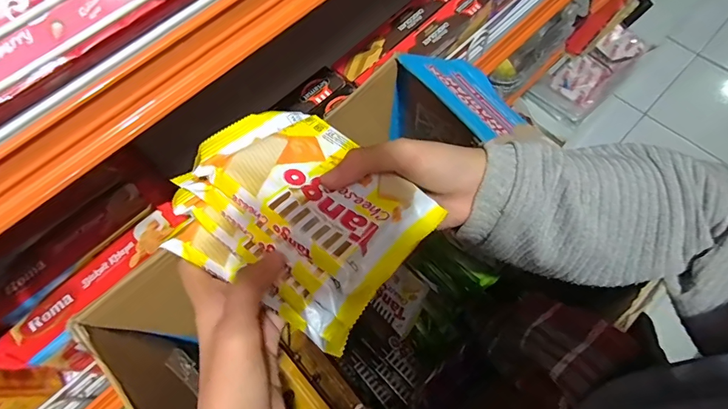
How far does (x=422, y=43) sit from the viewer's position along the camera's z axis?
1.659 ft

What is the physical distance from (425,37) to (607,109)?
3.272 ft

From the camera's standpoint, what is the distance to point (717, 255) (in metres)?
0.269

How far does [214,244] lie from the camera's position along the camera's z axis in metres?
0.264

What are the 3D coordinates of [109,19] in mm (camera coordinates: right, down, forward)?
(-131, -95, 218)

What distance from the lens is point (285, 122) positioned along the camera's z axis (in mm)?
297

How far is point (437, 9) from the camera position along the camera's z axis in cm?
52.7

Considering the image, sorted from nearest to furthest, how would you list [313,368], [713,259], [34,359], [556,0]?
[713,259] → [34,359] → [313,368] → [556,0]

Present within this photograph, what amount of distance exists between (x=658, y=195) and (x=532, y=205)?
8.5 centimetres

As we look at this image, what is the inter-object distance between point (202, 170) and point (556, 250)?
9.49 inches

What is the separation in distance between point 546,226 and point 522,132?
14.8cm

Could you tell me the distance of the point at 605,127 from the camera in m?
1.278

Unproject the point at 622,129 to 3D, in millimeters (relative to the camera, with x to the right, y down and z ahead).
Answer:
(768, -223, 1258)

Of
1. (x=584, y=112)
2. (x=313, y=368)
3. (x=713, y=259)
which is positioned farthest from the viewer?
(x=584, y=112)

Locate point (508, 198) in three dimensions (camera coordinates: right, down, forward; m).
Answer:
(0.096, -0.004, 0.282)

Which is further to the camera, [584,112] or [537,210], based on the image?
[584,112]

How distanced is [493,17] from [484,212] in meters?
0.399

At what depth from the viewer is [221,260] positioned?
261 millimetres

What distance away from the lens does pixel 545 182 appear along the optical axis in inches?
11.01

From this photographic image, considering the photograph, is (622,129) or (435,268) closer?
(435,268)

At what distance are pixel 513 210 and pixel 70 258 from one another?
1.263 ft

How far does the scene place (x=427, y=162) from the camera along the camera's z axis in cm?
26.6

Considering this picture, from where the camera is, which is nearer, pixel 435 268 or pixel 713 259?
pixel 713 259
